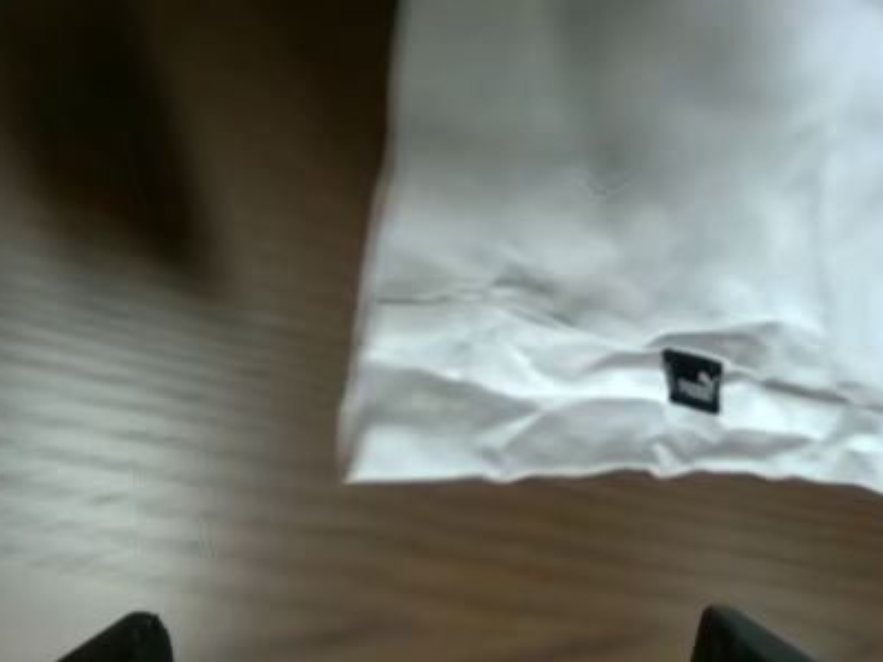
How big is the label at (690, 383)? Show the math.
True size ≈ 1.4 cm
Edges: (689, 407), (693, 352)
Apparent size = sqrt((693 - 689)^2 + (407 - 352)^2) = 55 px
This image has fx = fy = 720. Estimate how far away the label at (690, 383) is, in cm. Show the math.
Depth = focal length * true size / apparent size = 720 * 1.4 / 55 = 18.3 cm
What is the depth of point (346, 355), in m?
0.144
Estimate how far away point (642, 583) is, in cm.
20.2
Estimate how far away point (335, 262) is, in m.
0.135
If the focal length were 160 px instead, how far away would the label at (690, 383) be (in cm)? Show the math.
Depth = focal length * true size / apparent size = 160 * 1.4 / 55 = 4.1 cm
